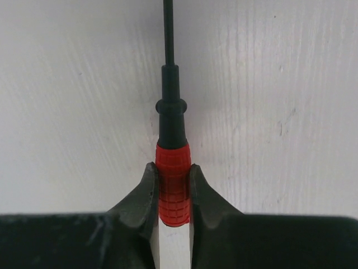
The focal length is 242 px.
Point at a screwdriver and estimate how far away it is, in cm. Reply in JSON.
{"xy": [173, 185], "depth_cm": 13.2}
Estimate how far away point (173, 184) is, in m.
0.132
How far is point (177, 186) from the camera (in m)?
0.132
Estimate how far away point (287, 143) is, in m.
0.167
